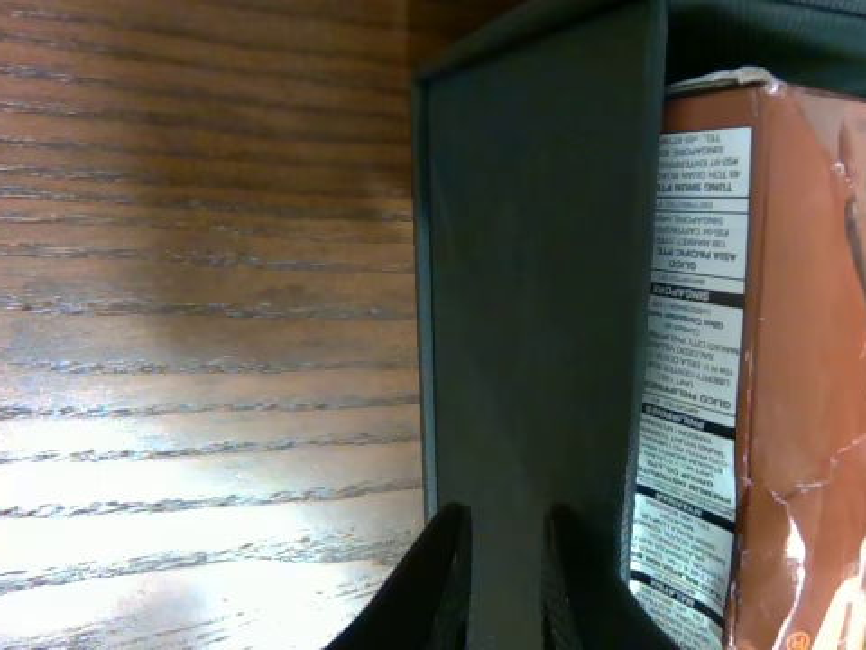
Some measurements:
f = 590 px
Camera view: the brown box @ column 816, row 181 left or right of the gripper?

Right

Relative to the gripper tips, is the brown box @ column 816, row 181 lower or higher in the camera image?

Higher

